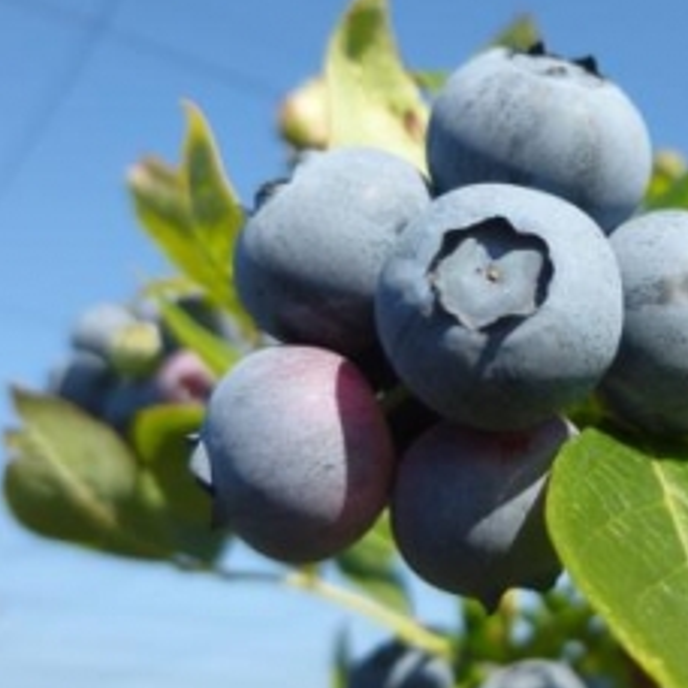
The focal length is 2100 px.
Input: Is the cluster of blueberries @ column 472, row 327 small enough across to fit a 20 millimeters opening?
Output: no
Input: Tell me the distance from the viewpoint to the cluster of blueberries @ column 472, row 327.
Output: approximately 137 millimeters
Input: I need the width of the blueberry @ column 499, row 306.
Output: approximately 16 millimeters
